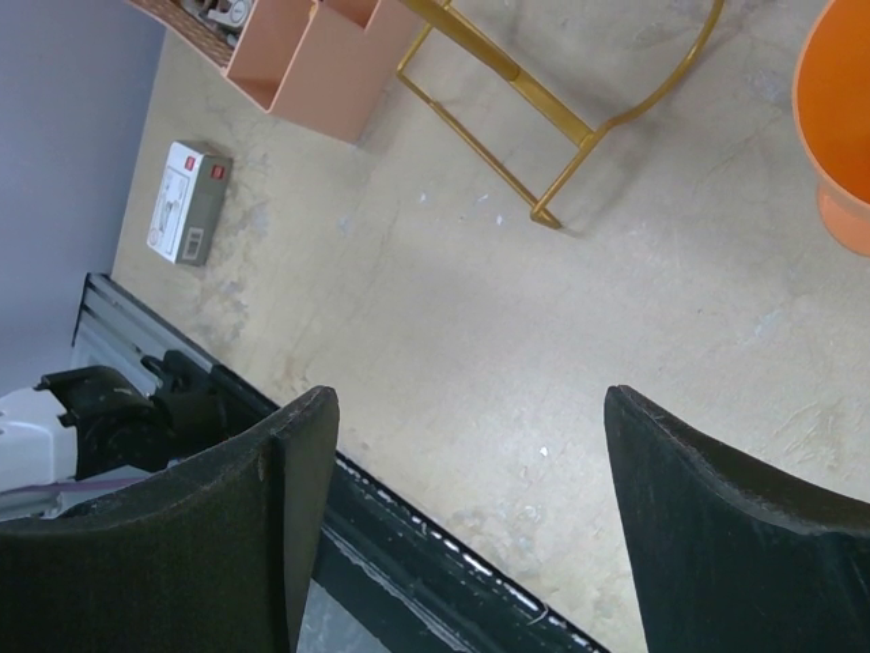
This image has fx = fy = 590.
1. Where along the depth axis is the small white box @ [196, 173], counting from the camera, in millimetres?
554 mm
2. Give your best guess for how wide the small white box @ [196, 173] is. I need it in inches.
2.4 in
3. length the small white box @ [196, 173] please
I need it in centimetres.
11.6 cm
